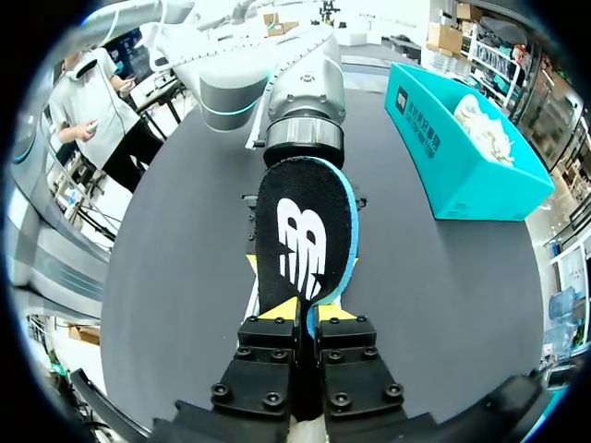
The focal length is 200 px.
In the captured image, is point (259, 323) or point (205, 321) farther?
point (205, 321)

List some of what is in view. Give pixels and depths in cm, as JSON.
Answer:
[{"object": "black insole", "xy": [305, 236], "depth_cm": 11.0}]

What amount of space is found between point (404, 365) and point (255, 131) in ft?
1.112

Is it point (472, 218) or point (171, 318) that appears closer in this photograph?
point (171, 318)

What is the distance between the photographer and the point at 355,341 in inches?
2.88

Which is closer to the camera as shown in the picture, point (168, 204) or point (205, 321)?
point (205, 321)

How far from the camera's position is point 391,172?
309 mm

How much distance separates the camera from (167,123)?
213.3 cm

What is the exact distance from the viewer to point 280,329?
0.077m

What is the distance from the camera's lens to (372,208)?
0.910 ft

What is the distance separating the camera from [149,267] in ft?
0.826

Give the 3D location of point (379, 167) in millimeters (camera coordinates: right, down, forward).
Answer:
(126, -106, 315)

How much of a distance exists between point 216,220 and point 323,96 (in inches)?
9.30

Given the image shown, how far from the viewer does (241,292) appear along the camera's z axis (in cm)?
23.1

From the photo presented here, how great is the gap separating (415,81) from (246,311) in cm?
46.9

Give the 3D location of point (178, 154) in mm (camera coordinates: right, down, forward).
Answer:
(-334, -187, 393)

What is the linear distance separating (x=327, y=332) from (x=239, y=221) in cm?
24.1

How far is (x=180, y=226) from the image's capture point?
0.286m
